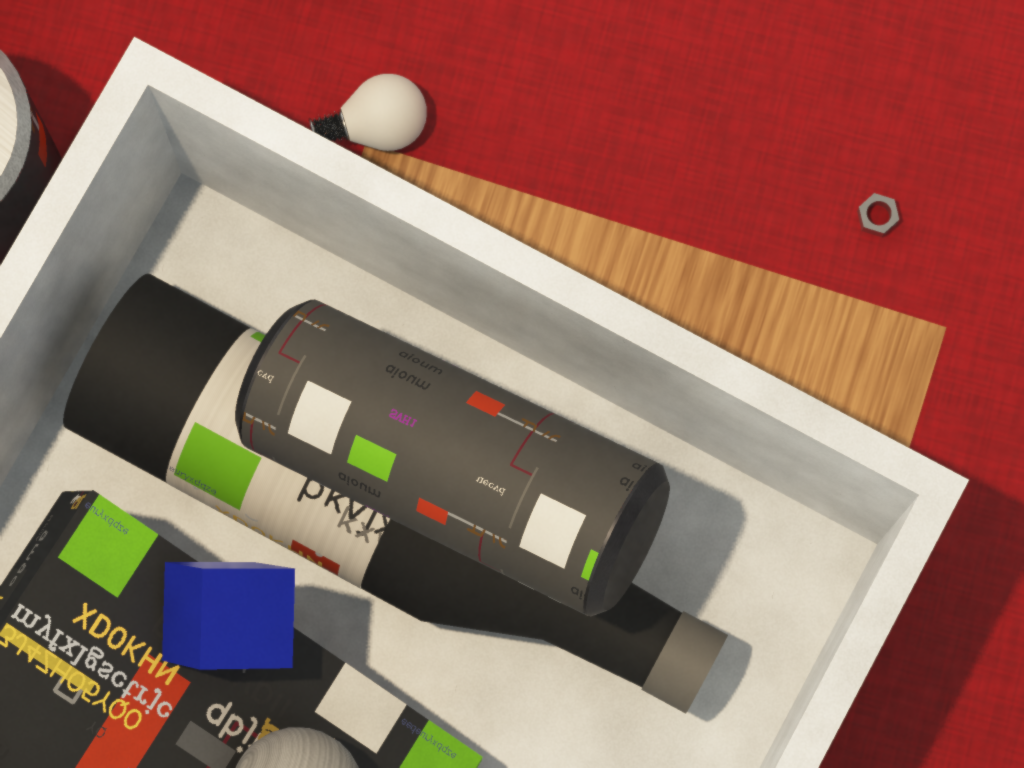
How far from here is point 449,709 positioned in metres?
1.152

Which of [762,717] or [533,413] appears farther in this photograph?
[762,717]

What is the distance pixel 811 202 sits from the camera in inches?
46.77

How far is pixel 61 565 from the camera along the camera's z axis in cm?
106.4

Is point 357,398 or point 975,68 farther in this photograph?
point 975,68

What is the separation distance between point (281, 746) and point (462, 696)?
11.3 centimetres

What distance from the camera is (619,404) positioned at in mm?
1167

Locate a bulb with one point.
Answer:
(377, 115)

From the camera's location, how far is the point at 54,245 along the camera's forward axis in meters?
1.061

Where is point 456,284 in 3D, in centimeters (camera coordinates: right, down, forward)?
(-1.8, -3.3, 111.7)

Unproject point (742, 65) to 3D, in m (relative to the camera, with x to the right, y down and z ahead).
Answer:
(0.082, -0.114, 1.197)

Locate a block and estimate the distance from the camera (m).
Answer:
(228, 615), 1.047 m

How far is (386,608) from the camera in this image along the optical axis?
1.158m

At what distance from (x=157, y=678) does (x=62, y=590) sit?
0.138 feet

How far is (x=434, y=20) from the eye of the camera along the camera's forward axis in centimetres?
119.9

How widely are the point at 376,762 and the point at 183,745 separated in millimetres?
66

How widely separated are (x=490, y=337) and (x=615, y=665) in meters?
0.131

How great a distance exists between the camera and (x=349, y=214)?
1.099 m
